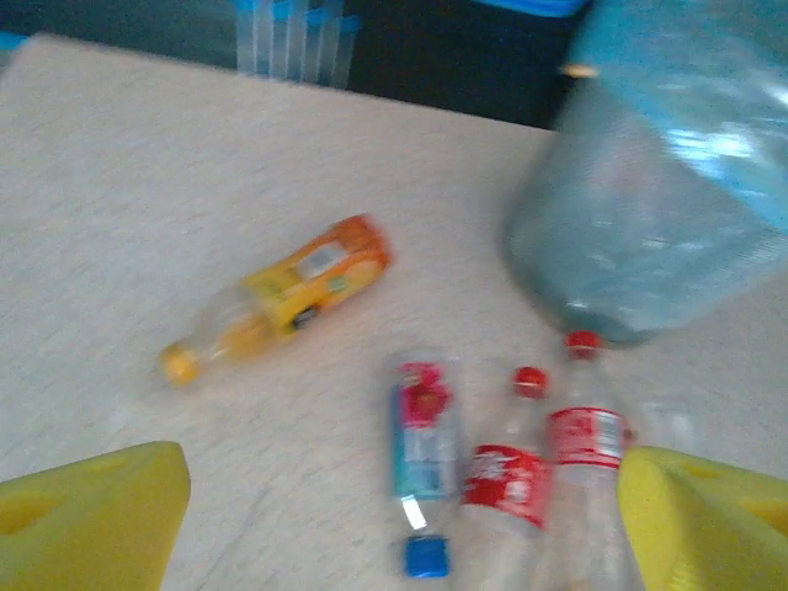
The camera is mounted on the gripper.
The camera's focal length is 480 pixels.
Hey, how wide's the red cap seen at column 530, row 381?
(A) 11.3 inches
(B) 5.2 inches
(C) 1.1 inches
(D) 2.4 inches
(C) 1.1 inches
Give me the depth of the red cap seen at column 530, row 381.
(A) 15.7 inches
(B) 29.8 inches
(A) 15.7 inches
